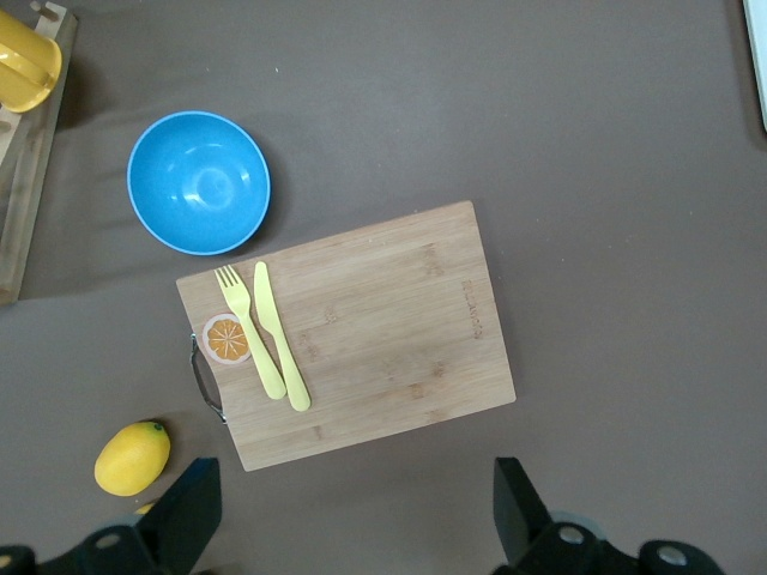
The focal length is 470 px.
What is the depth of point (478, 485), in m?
0.566
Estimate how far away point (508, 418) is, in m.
0.552
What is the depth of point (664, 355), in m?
0.546
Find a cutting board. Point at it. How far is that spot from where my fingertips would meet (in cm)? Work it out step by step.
Where the fingertips would meet: at (358, 468), depth ≈ 16.4 cm
Cutting board: at (387, 304), depth ≈ 50.8 cm
Forward = object depth - fingertip depth = 50.8 - 16.4 = 34.4 cm
Right of the fingertips ≈ 1.1 cm
Down from the fingertips ≈ -4.9 cm
Distance = √(forward² + right² + down²) = √(34.4² + 1.1² + (-4.9)²) = 34.8 cm
